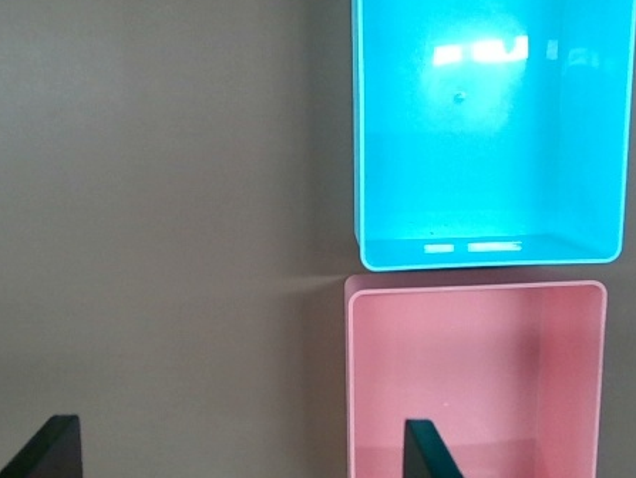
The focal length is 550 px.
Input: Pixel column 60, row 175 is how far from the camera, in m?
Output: about 0.561 m
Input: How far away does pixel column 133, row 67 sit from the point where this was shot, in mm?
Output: about 550 mm
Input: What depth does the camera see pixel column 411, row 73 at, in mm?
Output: about 575 mm
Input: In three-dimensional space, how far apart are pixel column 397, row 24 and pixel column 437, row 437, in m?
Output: about 0.508 m
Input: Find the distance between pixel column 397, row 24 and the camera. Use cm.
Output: about 56.6 cm
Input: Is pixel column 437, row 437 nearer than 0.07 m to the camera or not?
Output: no
